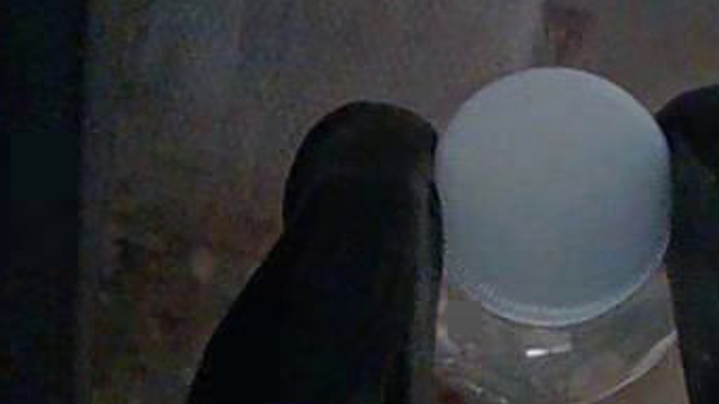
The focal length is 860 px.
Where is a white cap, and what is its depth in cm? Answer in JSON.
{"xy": [553, 160], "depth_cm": 9.5}
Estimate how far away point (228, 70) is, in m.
0.70
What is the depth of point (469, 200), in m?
0.10
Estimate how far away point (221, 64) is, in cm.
70.5
